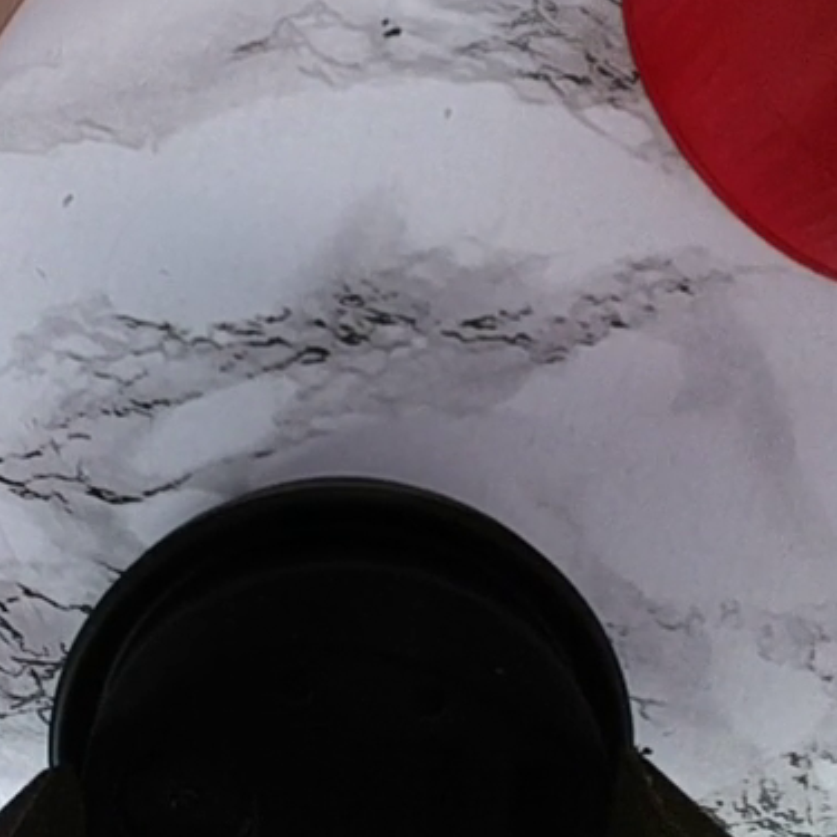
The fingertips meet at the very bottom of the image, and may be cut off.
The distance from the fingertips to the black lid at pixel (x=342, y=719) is 1.7 centimeters.
